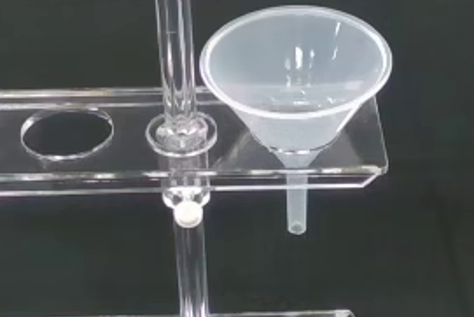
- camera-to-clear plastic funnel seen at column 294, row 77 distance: 53.7 centimetres
